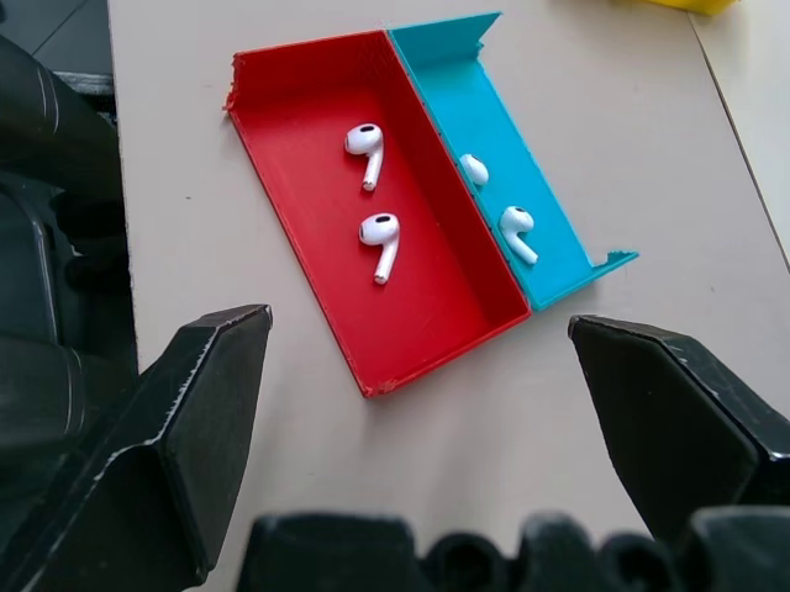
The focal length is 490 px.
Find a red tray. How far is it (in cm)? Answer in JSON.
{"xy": [451, 295], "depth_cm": 22.5}
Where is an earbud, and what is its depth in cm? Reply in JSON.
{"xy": [379, 228], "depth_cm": 21.3}
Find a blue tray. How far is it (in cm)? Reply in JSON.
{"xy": [440, 49], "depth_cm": 25.5}
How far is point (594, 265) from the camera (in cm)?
26.0
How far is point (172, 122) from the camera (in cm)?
21.0
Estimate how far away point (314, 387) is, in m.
0.19
